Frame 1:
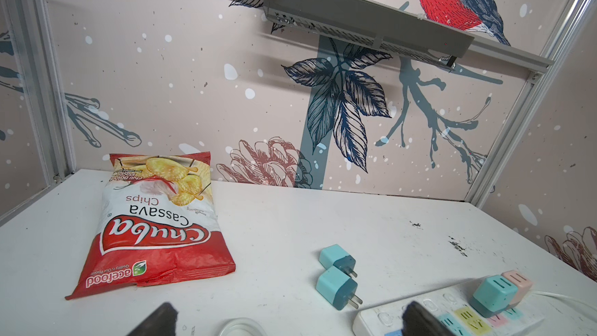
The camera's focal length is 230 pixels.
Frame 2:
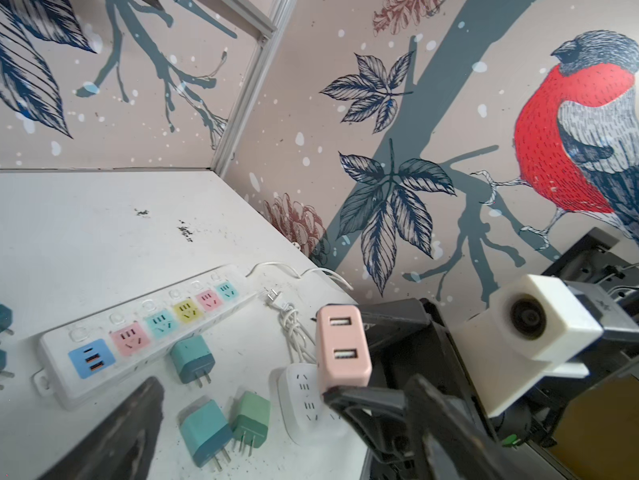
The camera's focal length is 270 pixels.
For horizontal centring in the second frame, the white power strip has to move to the right.
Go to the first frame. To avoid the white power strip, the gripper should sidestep left.
